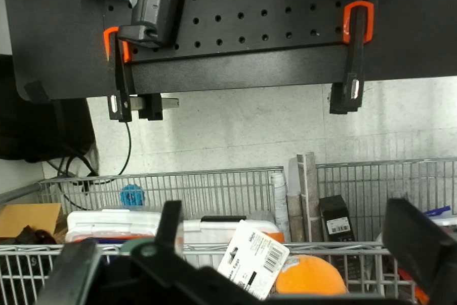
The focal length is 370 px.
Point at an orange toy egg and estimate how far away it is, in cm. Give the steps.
Position in the image: (314, 276)
Endpoints: (279, 274), (341, 276)
Apparent size = √((341 − 279)² + (276 − 274)²) = 62 px
Physical size ≈ 7.4 cm
Depth = focal length × physical size / apparent size = 370 × 7.4 / 62 = 44.2 cm
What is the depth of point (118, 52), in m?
0.43
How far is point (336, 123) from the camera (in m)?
1.13
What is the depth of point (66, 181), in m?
1.29
